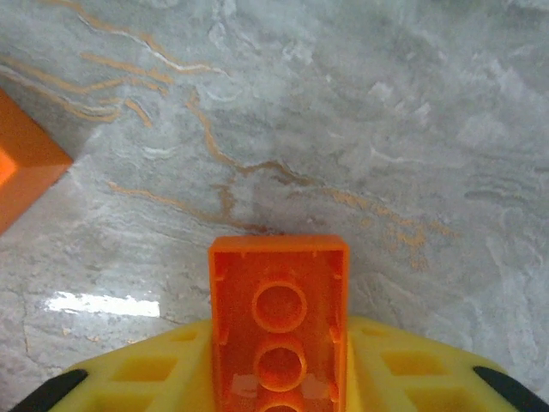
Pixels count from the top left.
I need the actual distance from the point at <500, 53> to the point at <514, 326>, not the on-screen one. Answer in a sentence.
That's roughly 7.4 centimeters.

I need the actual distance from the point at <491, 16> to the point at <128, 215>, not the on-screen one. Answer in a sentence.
That's roughly 10.3 centimeters.

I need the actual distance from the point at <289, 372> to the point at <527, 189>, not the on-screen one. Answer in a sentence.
That's roughly 7.8 centimeters.

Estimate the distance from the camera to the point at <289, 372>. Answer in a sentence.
Its depth is about 8.2 centimeters.

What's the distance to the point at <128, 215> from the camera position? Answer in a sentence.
It's about 8.8 centimeters away.

